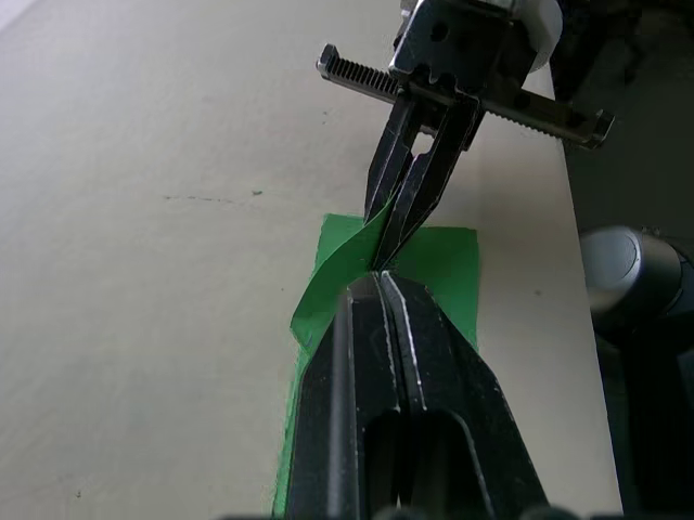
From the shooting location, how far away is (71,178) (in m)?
0.199

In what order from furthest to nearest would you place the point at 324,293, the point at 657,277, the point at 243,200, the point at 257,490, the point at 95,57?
the point at 657,277
the point at 95,57
the point at 243,200
the point at 324,293
the point at 257,490

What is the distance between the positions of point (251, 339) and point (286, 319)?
0.016 metres

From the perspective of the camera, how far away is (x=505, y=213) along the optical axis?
20.8cm

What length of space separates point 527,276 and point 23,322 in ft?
0.670

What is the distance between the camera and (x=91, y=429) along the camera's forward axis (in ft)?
0.465

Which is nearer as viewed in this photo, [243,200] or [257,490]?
[257,490]

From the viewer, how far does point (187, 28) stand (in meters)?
0.271

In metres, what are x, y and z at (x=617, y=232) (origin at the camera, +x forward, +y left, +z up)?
(0.358, -0.229, 0.022)

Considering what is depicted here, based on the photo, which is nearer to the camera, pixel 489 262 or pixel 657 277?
pixel 489 262

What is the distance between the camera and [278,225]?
199mm

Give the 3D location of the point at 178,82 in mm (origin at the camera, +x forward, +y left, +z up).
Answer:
(243, 96, 100)

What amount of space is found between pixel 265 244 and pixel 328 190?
1.73 inches

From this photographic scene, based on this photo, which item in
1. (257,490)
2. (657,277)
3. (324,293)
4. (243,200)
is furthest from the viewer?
(657,277)

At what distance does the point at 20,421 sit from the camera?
5.50 inches

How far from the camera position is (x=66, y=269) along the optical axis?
0.570ft

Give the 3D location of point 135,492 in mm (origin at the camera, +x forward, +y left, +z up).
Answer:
(133, 67, -74)

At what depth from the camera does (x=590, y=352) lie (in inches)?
6.74

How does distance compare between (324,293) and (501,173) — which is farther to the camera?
(501,173)

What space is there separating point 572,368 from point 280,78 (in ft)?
0.712

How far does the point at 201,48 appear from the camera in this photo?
26.1cm

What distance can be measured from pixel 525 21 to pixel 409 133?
55mm

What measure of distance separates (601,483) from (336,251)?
0.403 feet
